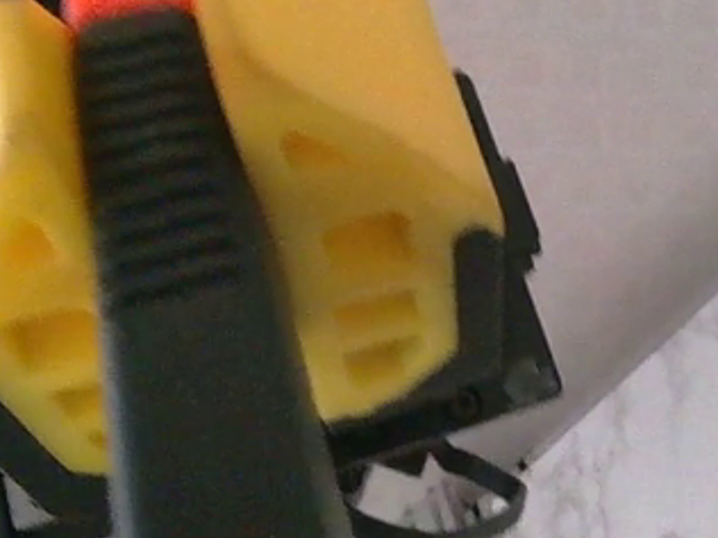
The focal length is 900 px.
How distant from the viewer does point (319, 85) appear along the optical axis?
0.076 meters

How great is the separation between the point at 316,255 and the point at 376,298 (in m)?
0.011

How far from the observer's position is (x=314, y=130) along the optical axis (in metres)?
0.077

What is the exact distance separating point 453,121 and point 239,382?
0.035 metres

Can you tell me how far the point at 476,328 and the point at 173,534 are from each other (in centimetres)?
5.1

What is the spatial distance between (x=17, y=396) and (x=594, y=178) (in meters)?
0.690

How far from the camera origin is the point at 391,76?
0.084 m

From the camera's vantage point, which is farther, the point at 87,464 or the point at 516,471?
the point at 516,471

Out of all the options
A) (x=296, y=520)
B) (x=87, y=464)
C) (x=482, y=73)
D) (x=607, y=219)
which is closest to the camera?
(x=296, y=520)

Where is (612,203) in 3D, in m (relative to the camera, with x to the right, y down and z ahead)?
(0.216, -0.056, 0.746)

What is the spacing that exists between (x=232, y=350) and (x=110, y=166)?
0.020 meters

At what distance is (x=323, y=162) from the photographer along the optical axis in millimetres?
80

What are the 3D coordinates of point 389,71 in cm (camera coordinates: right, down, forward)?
(0.3, -1.8, 8.4)

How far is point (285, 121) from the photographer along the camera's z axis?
0.247 feet

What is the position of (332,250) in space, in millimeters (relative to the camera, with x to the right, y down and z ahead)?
(-2, -2, 90)

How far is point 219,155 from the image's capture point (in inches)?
3.07

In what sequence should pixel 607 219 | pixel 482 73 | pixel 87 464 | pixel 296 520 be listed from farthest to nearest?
pixel 607 219 > pixel 482 73 > pixel 87 464 > pixel 296 520

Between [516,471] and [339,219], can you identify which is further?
[516,471]

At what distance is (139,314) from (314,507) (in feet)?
0.068

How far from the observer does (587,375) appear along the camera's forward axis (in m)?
0.804

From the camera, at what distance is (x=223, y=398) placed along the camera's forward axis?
67 mm

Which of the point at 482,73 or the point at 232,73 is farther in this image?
the point at 482,73

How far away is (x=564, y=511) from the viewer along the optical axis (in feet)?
2.240
